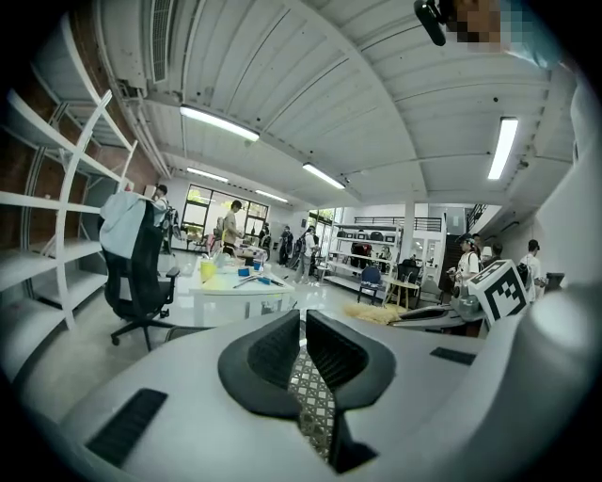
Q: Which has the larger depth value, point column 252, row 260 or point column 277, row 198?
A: Point column 277, row 198 is the farther one.
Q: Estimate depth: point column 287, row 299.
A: Its depth is about 86.5 centimeters.
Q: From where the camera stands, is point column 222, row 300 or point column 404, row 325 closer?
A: Should be point column 404, row 325.
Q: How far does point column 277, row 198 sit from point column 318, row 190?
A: They're about 147.0 centimeters apart.
